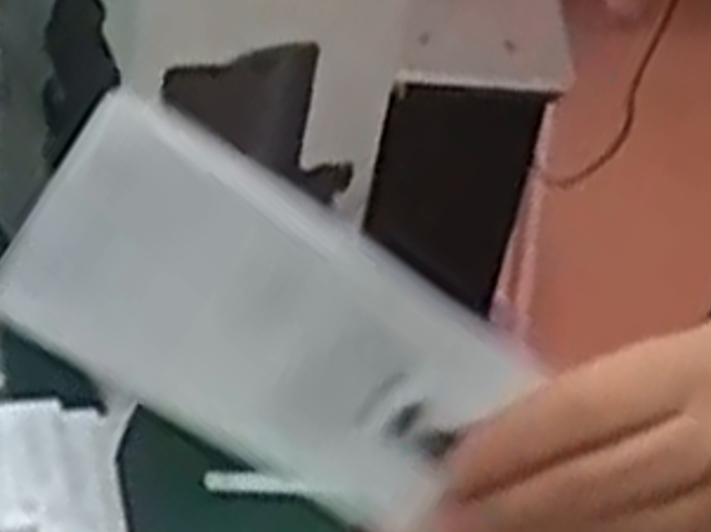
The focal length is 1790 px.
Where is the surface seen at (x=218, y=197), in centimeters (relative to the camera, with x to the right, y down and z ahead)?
(-4.0, -2.0, 52.3)

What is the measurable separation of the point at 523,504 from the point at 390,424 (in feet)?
0.163

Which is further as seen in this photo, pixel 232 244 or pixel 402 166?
pixel 402 166

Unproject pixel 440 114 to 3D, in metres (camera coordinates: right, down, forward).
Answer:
(0.046, -0.082, 0.981)

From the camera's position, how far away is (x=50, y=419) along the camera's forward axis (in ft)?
2.331

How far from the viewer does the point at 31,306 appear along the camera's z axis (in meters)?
0.522

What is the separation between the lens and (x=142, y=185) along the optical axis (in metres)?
0.508

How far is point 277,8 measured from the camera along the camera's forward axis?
65.8 centimetres

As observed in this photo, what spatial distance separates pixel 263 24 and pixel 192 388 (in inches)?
6.96

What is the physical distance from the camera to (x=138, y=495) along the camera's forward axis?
70.0 cm

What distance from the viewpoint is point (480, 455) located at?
0.568m

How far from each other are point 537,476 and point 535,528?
0.79 inches

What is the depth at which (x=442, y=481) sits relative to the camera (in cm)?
56.7

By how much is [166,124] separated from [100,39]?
0.152 metres

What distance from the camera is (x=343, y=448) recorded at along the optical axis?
554mm

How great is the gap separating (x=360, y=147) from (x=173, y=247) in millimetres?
222

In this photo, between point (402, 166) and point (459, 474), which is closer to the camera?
point (459, 474)

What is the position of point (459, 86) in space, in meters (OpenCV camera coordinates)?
(0.056, -0.096, 0.972)

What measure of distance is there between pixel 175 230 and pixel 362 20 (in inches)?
7.56

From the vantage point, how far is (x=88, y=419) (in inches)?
27.78
